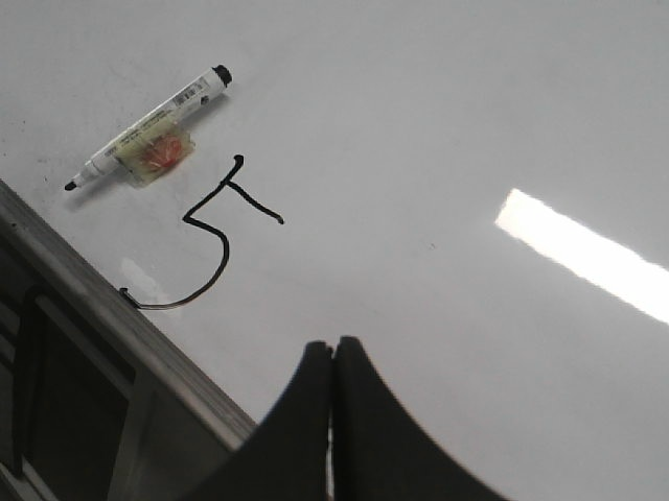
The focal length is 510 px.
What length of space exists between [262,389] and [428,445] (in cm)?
23.7

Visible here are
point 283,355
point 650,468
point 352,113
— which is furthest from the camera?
point 352,113

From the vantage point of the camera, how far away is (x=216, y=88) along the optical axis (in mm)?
367

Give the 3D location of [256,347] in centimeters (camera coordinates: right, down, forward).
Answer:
(-4.9, 6.5, 30.8)

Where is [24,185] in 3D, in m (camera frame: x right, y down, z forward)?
(-0.228, -0.040, 0.375)

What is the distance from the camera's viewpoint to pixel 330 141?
34.8cm

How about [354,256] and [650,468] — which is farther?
[354,256]

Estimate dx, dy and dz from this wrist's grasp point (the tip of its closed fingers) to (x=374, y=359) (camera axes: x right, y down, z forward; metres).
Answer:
(0.020, 0.037, 0.175)

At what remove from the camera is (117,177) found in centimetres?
36.9

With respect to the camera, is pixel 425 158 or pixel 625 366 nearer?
pixel 625 366

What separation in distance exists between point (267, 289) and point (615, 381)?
198 millimetres

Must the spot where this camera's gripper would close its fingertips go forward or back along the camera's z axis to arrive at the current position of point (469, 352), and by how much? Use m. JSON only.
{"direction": "forward", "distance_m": 0.164}

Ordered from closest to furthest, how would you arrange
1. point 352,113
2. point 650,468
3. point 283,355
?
point 650,468 → point 283,355 → point 352,113

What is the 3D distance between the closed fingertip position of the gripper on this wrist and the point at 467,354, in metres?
0.181

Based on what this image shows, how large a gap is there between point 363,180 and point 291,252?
6.6cm

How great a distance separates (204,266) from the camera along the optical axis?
1.095 ft

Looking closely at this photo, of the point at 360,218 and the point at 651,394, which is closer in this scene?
the point at 651,394

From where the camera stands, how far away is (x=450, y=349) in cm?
28.4

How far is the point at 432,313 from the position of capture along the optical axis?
0.293m

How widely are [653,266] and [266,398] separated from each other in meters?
0.225

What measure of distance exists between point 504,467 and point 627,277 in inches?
4.73

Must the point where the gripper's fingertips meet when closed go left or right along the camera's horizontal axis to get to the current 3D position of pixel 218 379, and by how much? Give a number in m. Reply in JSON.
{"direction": "left", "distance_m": 0.071}

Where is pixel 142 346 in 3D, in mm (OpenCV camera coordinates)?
(-116, 63, 305)

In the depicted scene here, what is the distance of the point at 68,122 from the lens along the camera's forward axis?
15.48 inches

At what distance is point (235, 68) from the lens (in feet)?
1.273

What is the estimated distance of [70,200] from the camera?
14.40 inches

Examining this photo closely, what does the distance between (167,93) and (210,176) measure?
8.5cm
